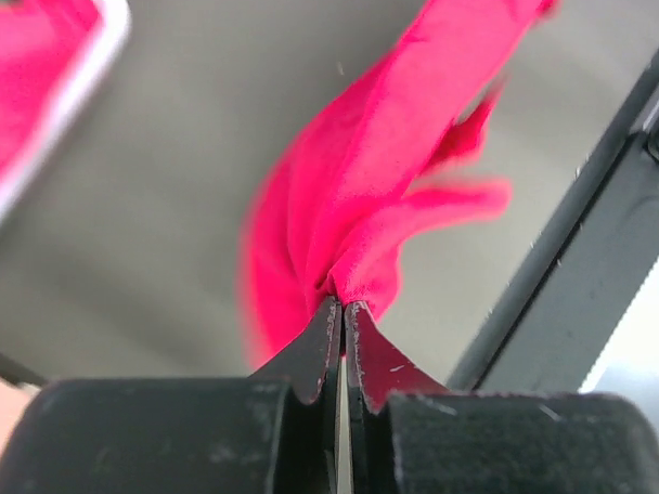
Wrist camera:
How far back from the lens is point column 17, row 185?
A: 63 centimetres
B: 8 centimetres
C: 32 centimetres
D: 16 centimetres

C: 32 centimetres

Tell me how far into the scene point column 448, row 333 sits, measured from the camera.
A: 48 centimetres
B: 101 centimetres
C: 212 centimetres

A: 48 centimetres

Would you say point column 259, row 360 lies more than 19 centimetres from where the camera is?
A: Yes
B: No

A: Yes

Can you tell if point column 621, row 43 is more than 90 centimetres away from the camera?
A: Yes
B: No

B: No

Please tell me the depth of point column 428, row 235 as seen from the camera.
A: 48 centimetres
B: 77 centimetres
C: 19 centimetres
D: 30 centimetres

A: 48 centimetres

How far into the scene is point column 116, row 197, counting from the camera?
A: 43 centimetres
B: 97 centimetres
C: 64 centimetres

A: 43 centimetres

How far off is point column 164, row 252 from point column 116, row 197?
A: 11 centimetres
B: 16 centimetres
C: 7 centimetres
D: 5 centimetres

C: 7 centimetres

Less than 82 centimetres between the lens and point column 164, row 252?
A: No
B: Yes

B: Yes

